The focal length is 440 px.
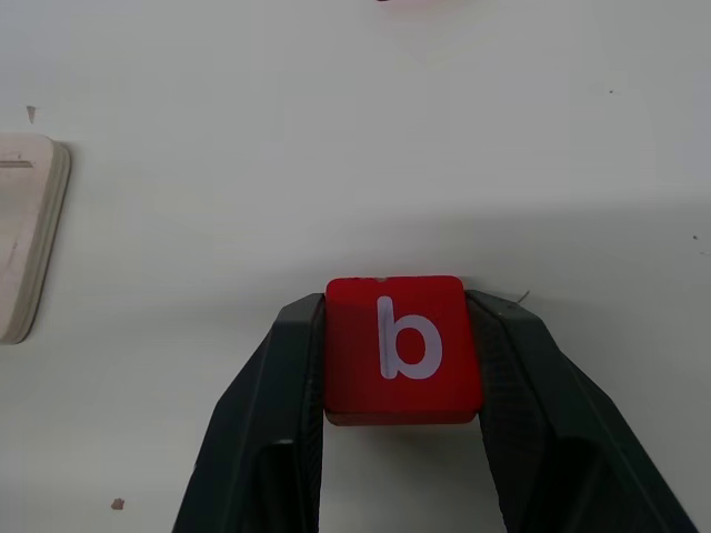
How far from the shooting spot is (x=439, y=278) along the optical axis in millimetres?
98

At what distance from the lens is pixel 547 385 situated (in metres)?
0.064

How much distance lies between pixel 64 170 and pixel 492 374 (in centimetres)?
13.6

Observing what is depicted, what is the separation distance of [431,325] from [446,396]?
0.048 feet

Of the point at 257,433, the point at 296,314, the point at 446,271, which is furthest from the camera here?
the point at 446,271

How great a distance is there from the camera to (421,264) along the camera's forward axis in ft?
0.388

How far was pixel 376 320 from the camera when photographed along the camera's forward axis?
93 mm

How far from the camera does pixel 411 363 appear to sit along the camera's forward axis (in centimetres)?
8.8

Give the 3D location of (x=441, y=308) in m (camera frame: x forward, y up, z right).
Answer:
(0.093, -0.009, 0.020)

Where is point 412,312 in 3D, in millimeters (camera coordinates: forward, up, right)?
(93, -10, 13)

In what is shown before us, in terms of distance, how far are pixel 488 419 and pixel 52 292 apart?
0.400ft

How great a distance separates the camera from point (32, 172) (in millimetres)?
133

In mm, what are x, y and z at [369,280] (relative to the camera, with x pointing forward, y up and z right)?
(98, -3, 4)

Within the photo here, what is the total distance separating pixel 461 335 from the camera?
9.1 cm

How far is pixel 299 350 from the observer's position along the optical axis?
72mm

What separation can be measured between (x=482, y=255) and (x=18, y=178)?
0.140 meters

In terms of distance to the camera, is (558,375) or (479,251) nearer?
(558,375)

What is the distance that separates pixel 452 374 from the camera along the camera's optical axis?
0.087 m

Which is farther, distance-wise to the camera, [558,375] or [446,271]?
[446,271]

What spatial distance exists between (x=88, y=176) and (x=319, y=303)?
94 mm

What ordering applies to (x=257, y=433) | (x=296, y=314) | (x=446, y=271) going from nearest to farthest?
(x=257, y=433) < (x=296, y=314) < (x=446, y=271)

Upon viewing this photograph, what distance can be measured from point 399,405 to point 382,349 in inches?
0.46

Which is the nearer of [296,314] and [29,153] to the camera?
[296,314]
